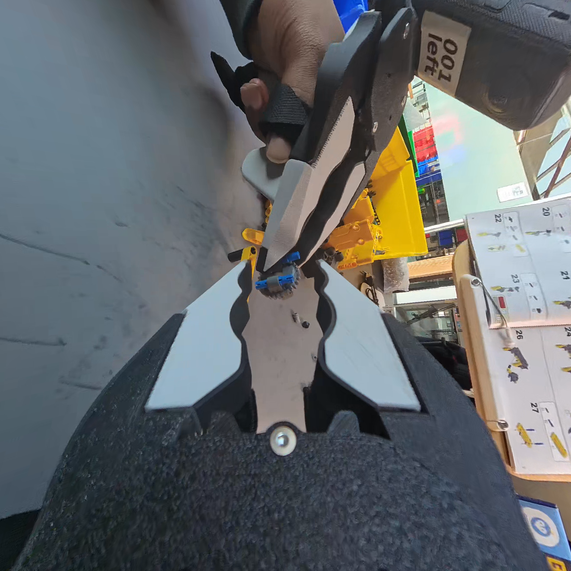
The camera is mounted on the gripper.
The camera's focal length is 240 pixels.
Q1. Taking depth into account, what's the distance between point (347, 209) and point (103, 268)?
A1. approx 0.162 m

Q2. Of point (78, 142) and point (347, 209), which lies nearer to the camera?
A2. Point (78, 142), it seems.

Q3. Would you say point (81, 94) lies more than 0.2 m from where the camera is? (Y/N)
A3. N

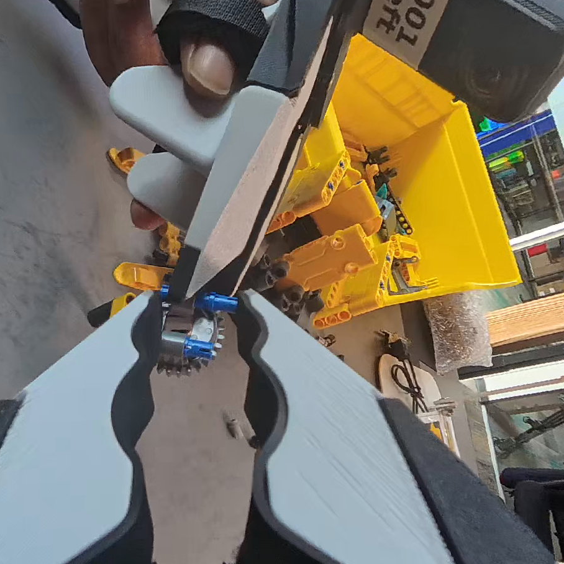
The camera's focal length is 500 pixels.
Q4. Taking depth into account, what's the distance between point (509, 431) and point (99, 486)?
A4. approx 4.602 m

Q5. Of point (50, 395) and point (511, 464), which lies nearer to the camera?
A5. Point (50, 395), it seems.

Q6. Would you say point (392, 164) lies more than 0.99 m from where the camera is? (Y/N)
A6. N

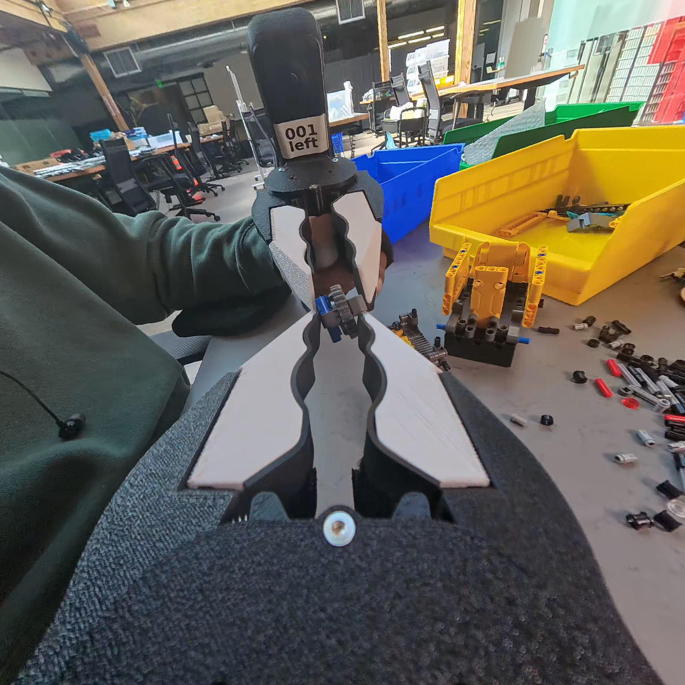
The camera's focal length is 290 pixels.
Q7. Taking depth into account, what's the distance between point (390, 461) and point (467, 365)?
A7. approx 0.217 m

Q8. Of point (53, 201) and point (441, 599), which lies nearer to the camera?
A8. Point (441, 599), it seems.

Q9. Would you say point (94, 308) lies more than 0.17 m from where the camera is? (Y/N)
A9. Y

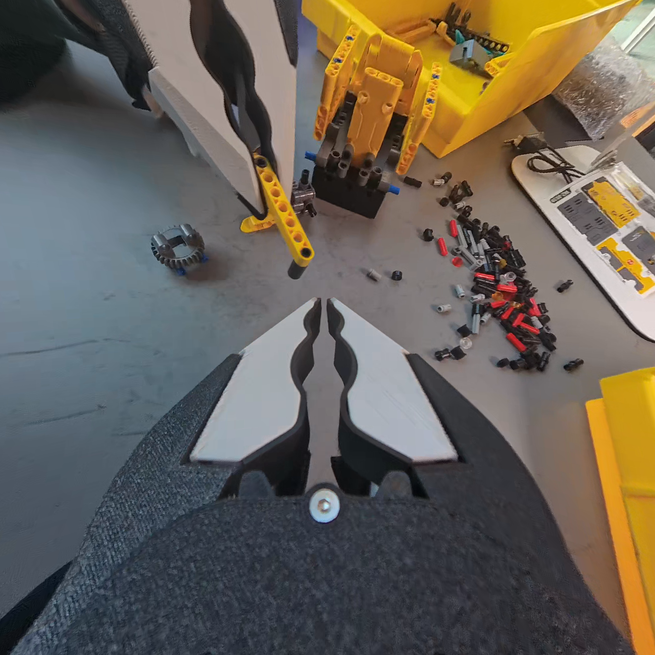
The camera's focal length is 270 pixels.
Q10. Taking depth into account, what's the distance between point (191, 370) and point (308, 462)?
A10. approx 0.083 m

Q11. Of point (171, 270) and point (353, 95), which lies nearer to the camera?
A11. Point (171, 270), it seems.

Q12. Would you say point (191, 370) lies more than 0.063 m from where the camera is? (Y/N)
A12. Y

